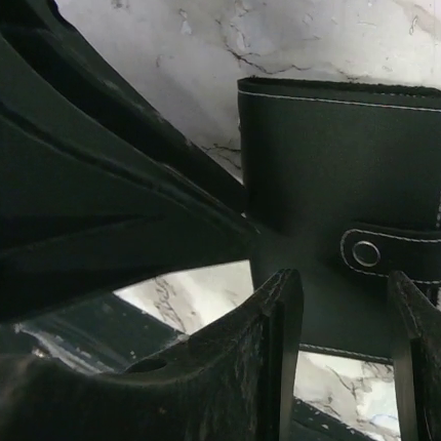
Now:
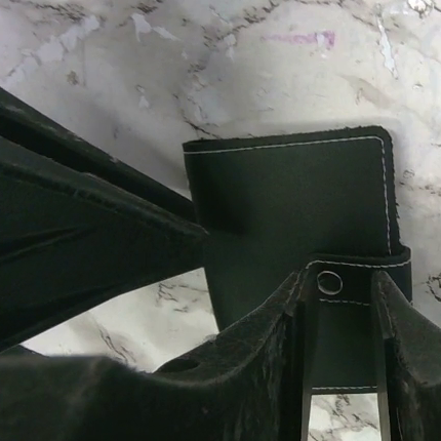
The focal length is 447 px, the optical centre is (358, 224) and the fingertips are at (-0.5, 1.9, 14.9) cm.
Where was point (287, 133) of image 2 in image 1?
[343, 77]
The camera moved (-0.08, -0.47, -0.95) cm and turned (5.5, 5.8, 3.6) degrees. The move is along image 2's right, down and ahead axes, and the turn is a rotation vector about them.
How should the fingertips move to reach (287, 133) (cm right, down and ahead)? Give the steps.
Match in image 1: (343, 77)
Lens distortion: small
Corrected for the turn = (343, 77) rotated by (-5.5, -5.8, -3.6) degrees = (291, 125)
Parallax in y = 125 - 133 = -8 px, too small to triangulate
Depth by eye ~ 16.4 cm
Right of the camera = (x - centre x) * depth / focal length = (287 - 358) * 16.4 / 447 = -2.6 cm
Down from the camera = (y - centre y) * depth / focal length = (133 - 224) * 16.4 / 447 = -3.3 cm
Offset = (right, down, depth) - fingertips = (-2.6, -3.3, 16.4) - (-0.5, 1.9, 14.9) = (-2.1, -5.2, 1.5) cm
Between the fingers? no
